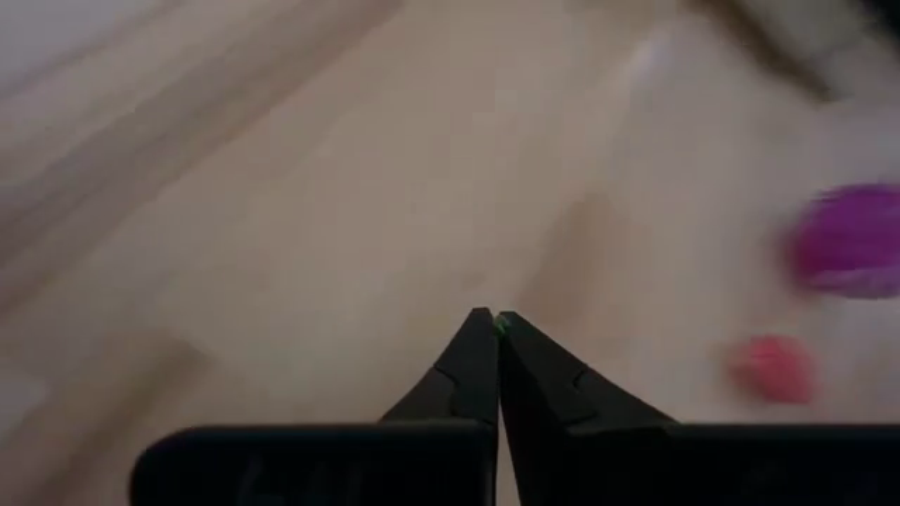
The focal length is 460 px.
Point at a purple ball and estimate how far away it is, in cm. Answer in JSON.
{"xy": [845, 245], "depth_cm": 20.3}
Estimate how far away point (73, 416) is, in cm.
10.5
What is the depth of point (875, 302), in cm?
23.9
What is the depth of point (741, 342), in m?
0.192
